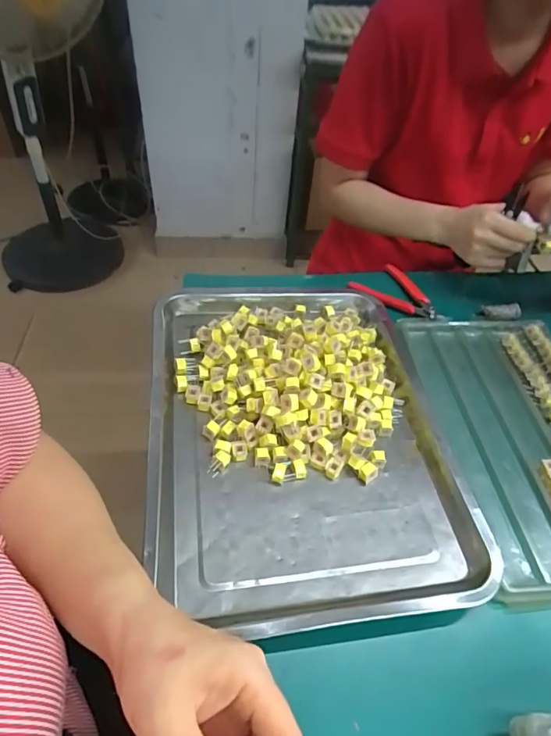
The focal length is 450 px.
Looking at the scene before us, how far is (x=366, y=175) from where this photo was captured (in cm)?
71.1

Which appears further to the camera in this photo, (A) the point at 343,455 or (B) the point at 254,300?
(B) the point at 254,300

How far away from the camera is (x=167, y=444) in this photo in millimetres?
456

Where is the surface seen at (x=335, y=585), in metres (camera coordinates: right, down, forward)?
(0.048, 0.175, 0.363)

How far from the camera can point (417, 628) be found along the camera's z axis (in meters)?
0.357

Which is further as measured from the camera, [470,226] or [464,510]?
[470,226]

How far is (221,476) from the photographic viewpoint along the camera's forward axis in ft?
1.379

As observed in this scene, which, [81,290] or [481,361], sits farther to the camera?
[81,290]

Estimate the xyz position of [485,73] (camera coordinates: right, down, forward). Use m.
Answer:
(0.285, -0.398, 0.610)

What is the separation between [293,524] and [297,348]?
7.23 inches

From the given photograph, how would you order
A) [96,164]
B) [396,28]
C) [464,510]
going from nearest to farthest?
[464,510] → [396,28] → [96,164]

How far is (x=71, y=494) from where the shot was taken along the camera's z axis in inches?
12.31

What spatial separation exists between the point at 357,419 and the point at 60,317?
144.6 centimetres

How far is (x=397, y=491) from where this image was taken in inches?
16.74

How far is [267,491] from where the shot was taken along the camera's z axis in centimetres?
42.0

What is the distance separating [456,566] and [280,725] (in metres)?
0.222

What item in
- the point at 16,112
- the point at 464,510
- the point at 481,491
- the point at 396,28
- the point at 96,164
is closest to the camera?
the point at 464,510

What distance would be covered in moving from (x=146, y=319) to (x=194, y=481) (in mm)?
1090

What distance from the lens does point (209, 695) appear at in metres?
0.217

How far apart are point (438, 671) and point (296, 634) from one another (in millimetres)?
118

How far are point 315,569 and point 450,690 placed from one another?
5.04 inches

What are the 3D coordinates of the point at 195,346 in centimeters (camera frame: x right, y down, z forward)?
(-9.1, -2.4, 51.2)

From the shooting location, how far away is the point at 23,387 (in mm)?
315
